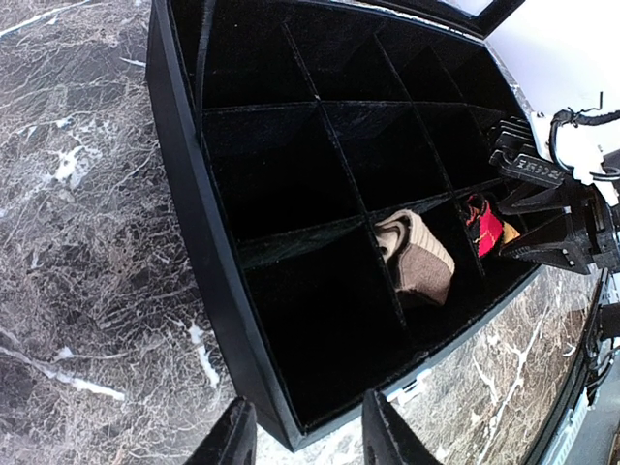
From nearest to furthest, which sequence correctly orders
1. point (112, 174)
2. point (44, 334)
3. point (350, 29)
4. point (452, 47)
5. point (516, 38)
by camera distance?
1. point (44, 334)
2. point (112, 174)
3. point (350, 29)
4. point (452, 47)
5. point (516, 38)

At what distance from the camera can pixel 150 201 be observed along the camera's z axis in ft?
0.617

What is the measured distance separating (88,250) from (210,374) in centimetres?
10.1

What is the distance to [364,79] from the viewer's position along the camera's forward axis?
0.837 ft

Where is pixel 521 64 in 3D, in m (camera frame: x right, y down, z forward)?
(0.463, -0.357, 0.532)

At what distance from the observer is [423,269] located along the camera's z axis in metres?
0.193

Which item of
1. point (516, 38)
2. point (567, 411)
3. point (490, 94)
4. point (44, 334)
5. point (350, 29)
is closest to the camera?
point (44, 334)

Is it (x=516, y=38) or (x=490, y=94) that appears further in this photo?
(x=516, y=38)

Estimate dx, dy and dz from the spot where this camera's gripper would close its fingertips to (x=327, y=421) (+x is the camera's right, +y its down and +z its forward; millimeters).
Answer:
(8, 25, 30)

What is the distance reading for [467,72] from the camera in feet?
1.019

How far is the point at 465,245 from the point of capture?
21.4 centimetres

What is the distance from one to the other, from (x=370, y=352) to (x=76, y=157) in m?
0.211

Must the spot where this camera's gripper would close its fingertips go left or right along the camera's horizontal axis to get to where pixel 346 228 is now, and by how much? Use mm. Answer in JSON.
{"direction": "right", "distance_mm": 22}

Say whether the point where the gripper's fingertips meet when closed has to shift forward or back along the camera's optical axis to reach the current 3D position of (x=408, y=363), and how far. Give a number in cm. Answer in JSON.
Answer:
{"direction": "forward", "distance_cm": 5.5}

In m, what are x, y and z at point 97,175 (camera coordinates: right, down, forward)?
(-0.126, -0.036, 0.177)

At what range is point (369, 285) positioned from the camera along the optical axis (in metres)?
0.182

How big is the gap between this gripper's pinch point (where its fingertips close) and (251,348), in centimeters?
3.3

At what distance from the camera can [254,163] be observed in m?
0.216

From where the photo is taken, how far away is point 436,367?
9.62 inches

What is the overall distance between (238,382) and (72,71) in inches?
9.37

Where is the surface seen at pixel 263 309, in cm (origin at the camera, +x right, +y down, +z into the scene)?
(-2.3, 4.5, 19.6)

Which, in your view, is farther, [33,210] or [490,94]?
[490,94]

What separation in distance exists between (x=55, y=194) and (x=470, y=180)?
32.0 cm

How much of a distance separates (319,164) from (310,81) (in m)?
0.051

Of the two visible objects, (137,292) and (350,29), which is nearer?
(137,292)

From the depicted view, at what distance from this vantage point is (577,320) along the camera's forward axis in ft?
1.274

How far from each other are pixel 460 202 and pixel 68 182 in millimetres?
268
